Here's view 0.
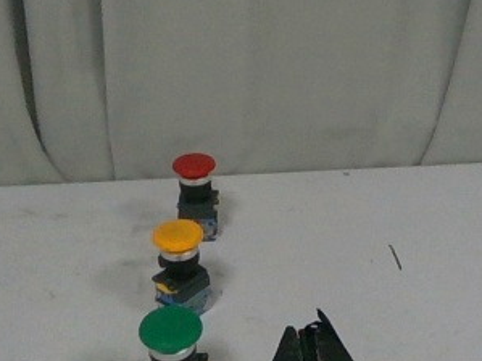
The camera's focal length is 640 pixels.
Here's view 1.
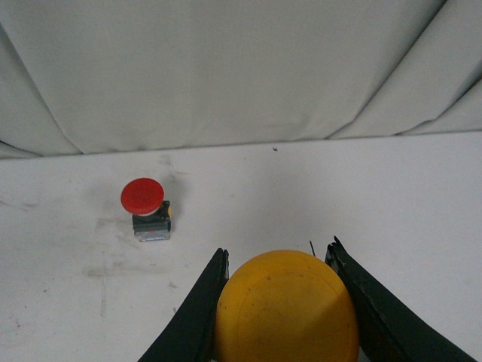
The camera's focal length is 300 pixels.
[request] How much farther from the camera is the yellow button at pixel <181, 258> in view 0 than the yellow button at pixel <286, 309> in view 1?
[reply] 15.6 inches
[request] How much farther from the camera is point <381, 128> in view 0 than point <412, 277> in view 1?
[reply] 13.5 inches
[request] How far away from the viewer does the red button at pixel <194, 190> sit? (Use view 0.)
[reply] around 22.2 inches
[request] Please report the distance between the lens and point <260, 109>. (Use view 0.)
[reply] around 25.4 inches
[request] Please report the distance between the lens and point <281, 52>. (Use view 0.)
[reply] around 24.0 inches
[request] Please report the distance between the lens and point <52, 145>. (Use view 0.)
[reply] around 25.8 inches
